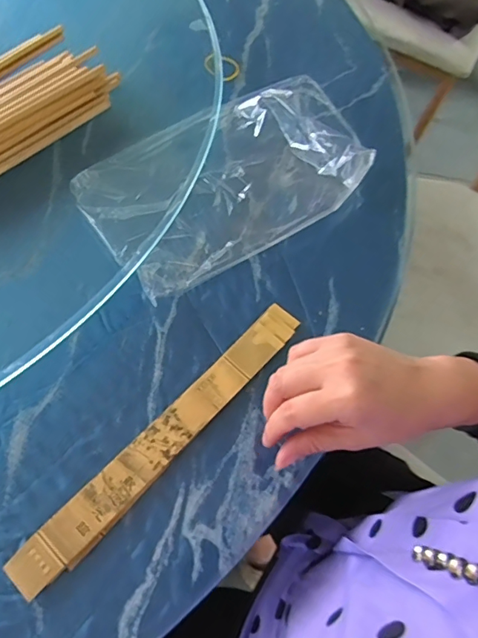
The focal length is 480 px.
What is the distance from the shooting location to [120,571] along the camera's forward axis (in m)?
0.340

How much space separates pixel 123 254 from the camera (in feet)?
1.433

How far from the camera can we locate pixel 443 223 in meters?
0.896

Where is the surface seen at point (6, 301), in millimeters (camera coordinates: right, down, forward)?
(-203, -16, 420)

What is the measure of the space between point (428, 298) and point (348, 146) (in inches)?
17.00

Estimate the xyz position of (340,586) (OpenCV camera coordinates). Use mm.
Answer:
(75, 196, 352)

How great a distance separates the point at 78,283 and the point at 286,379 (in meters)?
0.225

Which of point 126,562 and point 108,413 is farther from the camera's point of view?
point 108,413

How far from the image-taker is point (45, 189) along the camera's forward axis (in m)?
0.475

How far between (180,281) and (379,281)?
0.642 feet

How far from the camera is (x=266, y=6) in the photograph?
66.8cm

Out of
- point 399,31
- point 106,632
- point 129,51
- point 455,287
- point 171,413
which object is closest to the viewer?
point 106,632

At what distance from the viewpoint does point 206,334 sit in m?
0.432

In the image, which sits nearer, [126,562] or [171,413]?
[126,562]

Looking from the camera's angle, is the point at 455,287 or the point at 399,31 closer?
the point at 455,287

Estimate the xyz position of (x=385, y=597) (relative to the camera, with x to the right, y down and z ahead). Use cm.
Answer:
(8.8, 16.6, 28.8)

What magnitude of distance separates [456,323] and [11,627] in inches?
29.80

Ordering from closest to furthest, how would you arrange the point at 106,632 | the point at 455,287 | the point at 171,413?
the point at 106,632, the point at 171,413, the point at 455,287

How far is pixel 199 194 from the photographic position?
19.32 inches

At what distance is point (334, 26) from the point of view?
2.183ft

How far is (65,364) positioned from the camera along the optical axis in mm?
408

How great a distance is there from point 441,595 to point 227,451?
0.591 ft

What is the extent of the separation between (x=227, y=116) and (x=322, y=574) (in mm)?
463
